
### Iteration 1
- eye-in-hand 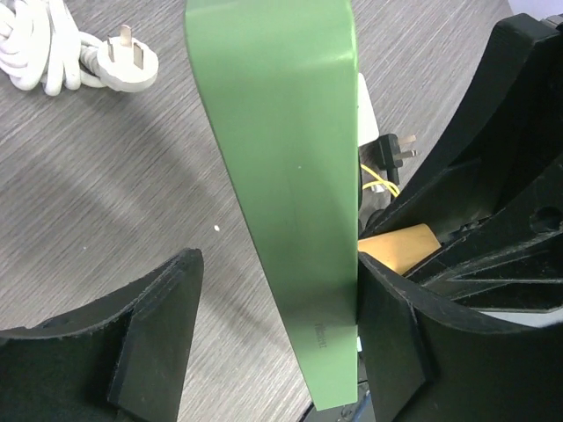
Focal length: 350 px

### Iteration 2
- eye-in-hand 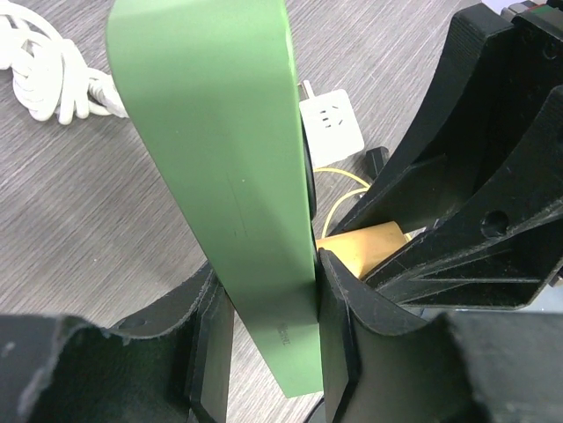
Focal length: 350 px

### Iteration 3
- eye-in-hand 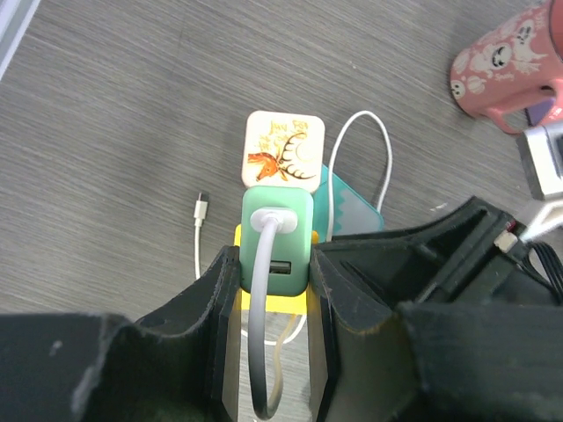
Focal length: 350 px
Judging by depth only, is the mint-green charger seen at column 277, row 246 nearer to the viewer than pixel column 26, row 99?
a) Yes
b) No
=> a) Yes
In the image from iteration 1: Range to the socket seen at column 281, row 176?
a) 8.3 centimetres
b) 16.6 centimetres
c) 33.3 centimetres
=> a) 8.3 centimetres
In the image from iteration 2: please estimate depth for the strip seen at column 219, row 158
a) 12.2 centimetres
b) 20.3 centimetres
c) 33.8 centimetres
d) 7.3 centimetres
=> d) 7.3 centimetres
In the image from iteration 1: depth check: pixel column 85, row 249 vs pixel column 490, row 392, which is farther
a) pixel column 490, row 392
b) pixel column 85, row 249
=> b) pixel column 85, row 249
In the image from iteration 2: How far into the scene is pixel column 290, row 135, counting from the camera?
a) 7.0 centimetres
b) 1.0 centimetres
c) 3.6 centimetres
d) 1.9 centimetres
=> a) 7.0 centimetres
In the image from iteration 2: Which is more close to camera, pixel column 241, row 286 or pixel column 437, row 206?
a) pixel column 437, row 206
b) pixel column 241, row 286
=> b) pixel column 241, row 286
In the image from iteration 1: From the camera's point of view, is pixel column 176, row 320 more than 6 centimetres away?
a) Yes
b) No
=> a) Yes
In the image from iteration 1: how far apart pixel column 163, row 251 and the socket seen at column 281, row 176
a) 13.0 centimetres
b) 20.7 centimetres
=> b) 20.7 centimetres
